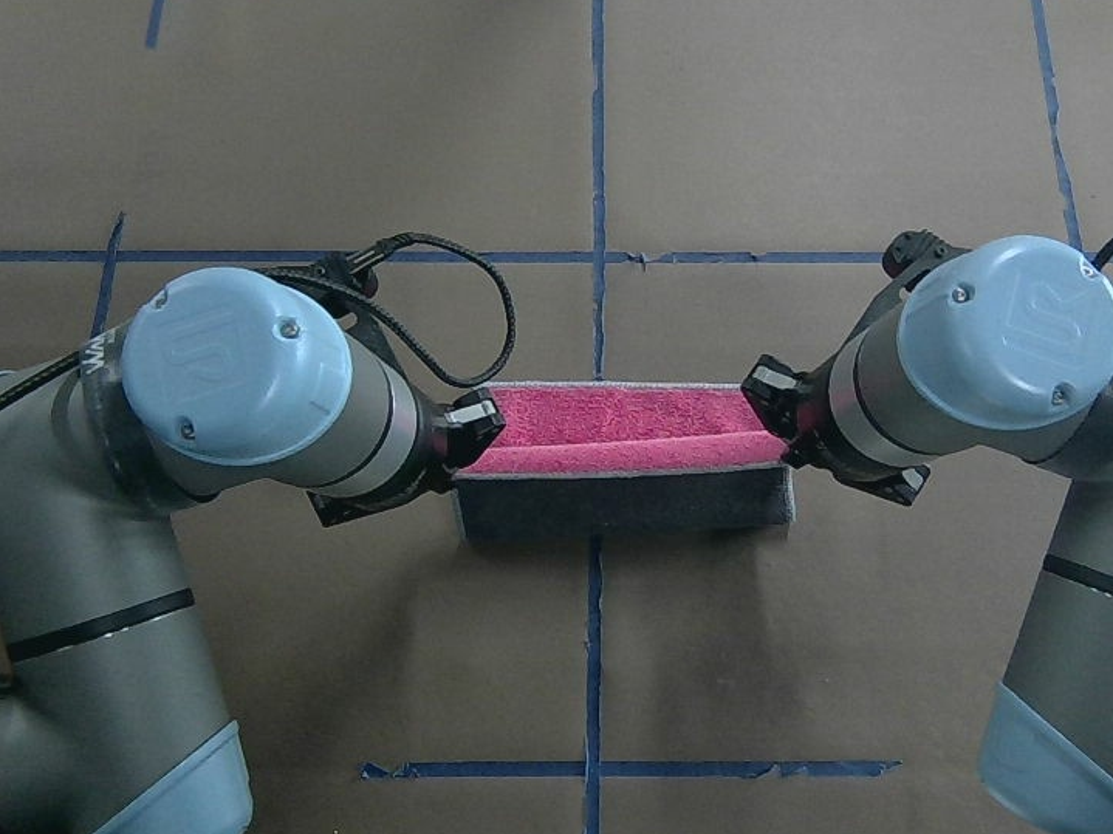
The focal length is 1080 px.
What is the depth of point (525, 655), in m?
0.79
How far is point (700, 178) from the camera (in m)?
0.93
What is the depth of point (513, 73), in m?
0.96
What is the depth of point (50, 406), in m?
0.43
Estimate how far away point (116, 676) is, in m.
0.43
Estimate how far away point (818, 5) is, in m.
0.99
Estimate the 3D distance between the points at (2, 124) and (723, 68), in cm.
63.0
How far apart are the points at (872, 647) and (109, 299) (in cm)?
66.1
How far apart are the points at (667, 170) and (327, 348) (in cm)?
54.4
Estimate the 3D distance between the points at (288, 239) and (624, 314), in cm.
28.8
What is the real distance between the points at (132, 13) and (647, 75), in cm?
47.0
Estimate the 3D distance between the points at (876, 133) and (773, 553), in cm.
38.4
